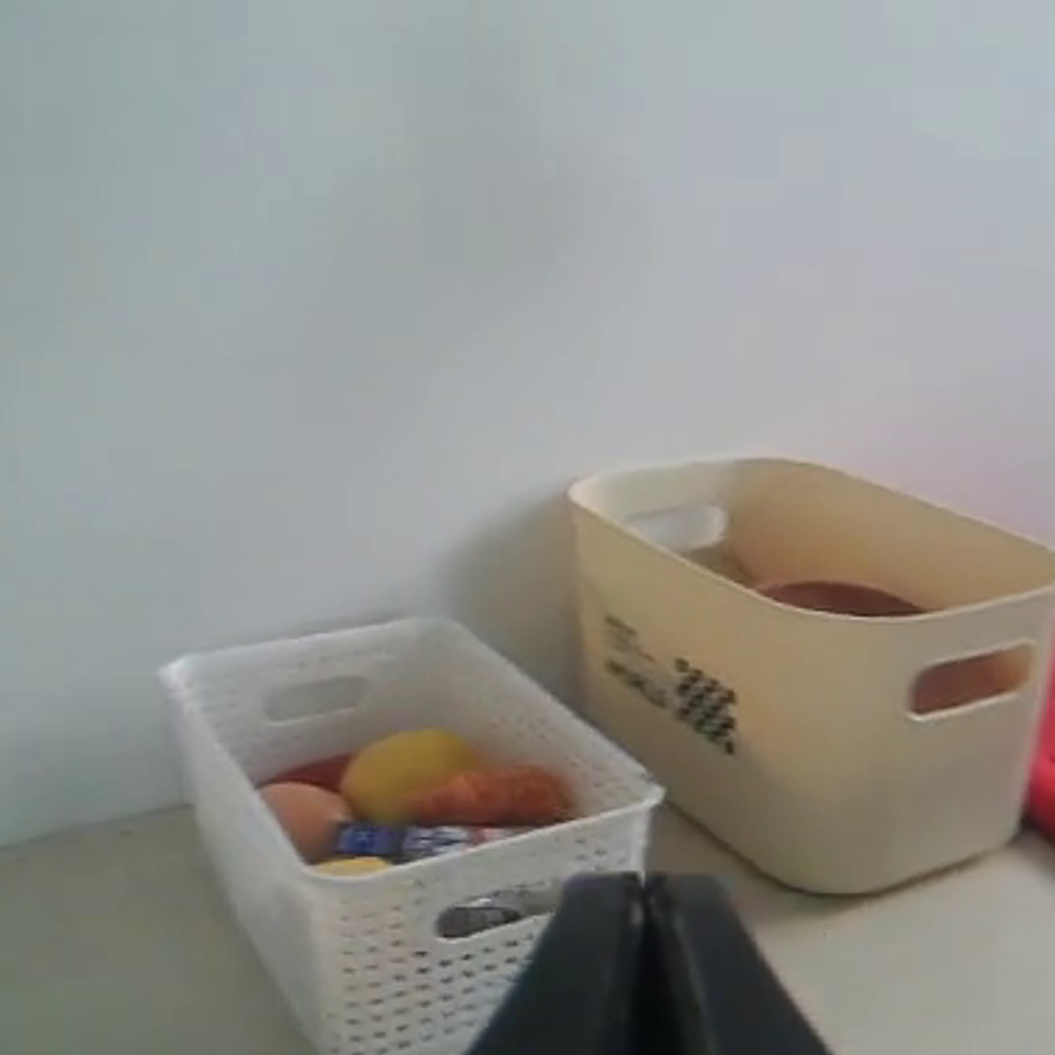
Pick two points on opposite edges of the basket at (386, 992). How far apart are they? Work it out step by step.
Actual span ≈ 15.8 cm
Opposite edges: (232, 904), (565, 706)
Span in the image = √((565 − 232)² + (904 − 706)²) = 387 px
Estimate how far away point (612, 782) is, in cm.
54.8
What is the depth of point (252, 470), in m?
0.63
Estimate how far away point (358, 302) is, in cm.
62.9
